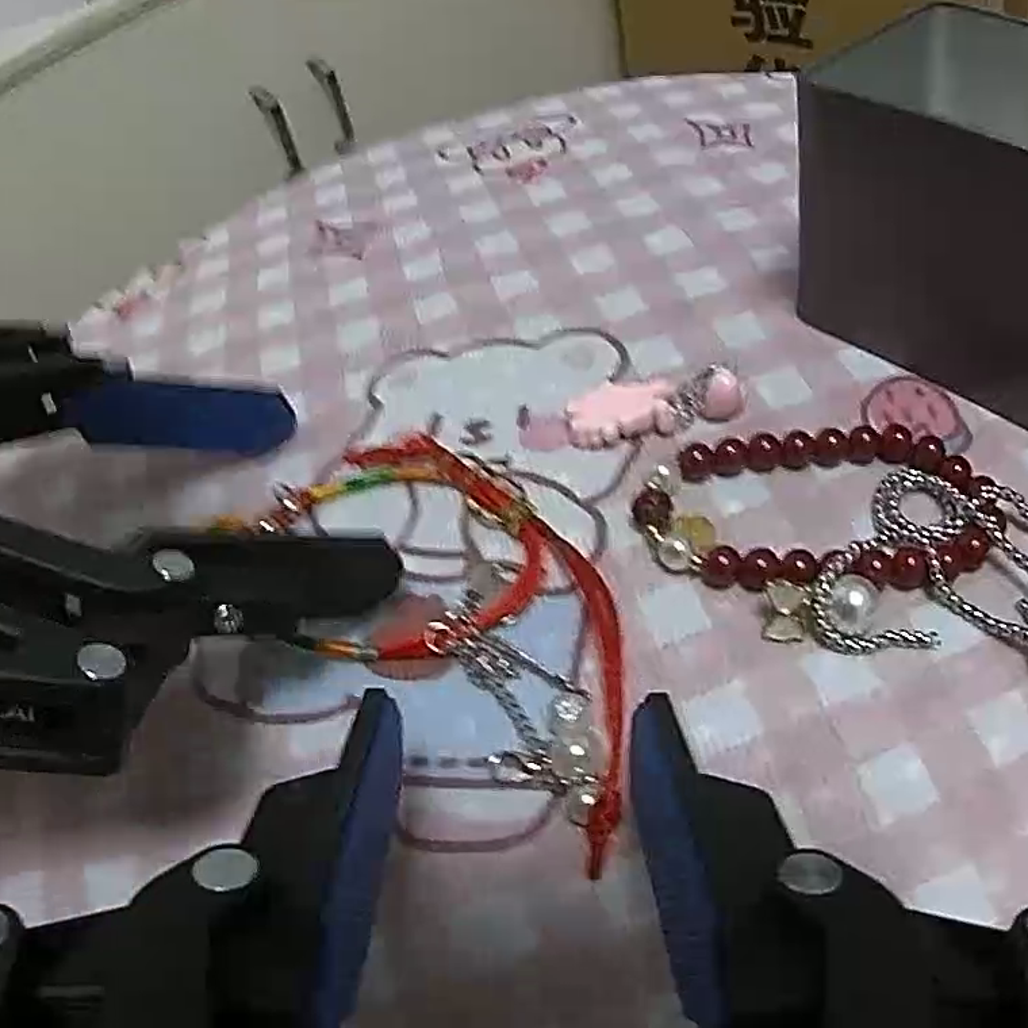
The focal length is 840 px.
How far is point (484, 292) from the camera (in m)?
0.237
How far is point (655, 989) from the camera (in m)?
0.112
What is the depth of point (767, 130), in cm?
27.5
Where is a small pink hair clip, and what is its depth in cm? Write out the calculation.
Position in the image: (652, 405)
Edges: (567, 422), (744, 391)
Size in the image = √((744 − 567)² + (422 − 391)²) = 180 px
Actual size ≈ 4.1 cm
Distance = focal length × actual size / size in the image = 840 × 4.1 / 180 = 19.1 cm
